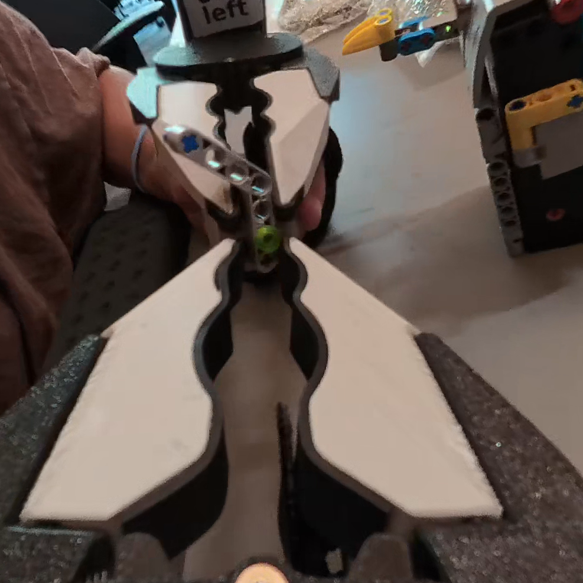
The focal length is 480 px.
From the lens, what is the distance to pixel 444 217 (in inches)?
10.21

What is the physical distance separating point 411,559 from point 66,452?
0.05m

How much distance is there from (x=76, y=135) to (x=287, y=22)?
0.26 meters

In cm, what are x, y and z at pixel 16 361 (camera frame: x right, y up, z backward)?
(-19.4, -5.0, -32.3)

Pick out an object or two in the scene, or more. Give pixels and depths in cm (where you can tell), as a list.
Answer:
- blue pin (189, 143): 12.5 cm
- grey table (560, 429)
- green pin (266, 239): 14.0 cm
- beam (228, 168): 13.2 cm

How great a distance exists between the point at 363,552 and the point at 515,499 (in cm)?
2.3

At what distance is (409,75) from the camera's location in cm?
36.4

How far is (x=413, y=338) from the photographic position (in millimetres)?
95

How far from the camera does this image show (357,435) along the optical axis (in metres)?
0.07

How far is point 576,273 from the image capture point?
206mm

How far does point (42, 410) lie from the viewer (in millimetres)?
76

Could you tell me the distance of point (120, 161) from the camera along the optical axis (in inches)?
15.57

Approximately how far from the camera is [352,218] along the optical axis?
0.961ft

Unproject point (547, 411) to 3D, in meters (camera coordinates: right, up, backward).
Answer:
(0.092, -0.044, -0.178)
